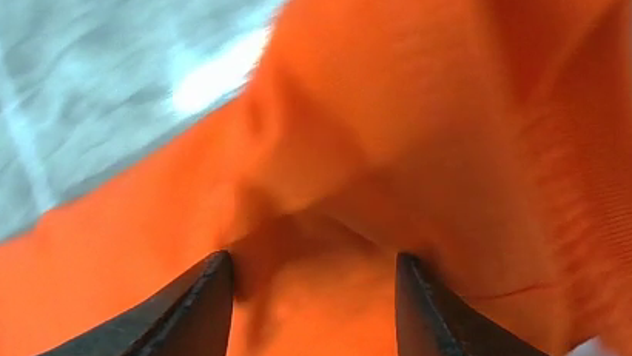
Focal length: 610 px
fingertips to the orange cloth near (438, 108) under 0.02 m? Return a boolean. False
